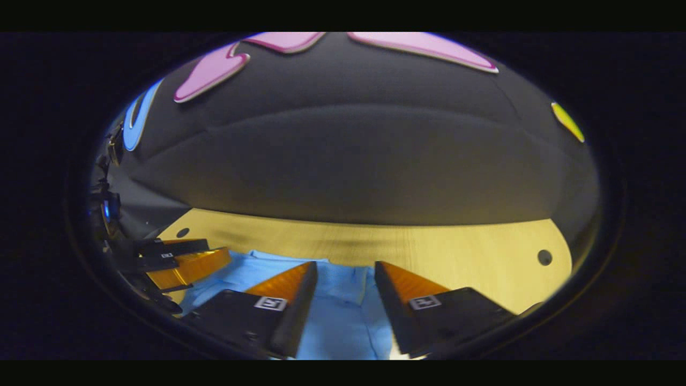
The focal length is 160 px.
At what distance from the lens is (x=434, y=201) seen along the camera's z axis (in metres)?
0.24

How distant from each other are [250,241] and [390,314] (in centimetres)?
32.2

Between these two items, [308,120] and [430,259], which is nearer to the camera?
[308,120]

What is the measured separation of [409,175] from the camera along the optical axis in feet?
0.67

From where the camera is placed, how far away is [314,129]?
0.538 feet

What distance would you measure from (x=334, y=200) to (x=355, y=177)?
6.9 centimetres

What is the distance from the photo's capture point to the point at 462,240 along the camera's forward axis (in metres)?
0.24

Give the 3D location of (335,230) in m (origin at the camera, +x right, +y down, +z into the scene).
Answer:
(-0.015, 0.055, 0.315)

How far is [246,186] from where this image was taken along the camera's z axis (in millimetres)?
270

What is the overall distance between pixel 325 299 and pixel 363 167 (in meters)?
0.21

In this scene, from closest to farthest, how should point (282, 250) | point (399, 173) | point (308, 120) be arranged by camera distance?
point (308, 120), point (399, 173), point (282, 250)

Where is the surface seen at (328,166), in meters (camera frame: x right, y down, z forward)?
(-0.019, -0.060, 0.211)

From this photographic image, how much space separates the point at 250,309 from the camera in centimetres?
5.7

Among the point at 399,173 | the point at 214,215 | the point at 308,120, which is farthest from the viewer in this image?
the point at 214,215

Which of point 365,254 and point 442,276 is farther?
point 365,254

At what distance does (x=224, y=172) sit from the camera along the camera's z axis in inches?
9.49

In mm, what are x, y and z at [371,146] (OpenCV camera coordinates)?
(33, -79, 177)

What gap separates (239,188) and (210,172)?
87 millimetres

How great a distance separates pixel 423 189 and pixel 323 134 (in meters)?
0.17

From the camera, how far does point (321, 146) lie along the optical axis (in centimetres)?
18.4

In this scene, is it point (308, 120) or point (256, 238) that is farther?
point (256, 238)

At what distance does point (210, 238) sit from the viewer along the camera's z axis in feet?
1.00

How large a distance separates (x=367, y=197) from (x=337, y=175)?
64 mm
